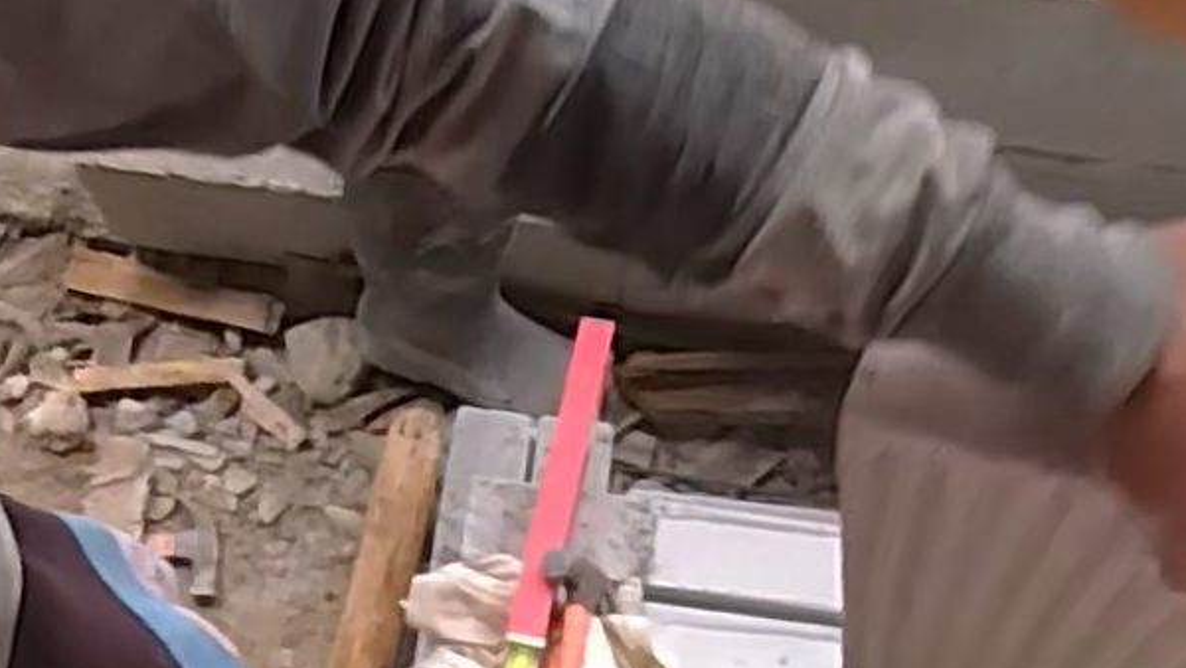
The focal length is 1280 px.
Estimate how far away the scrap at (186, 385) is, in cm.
149.4
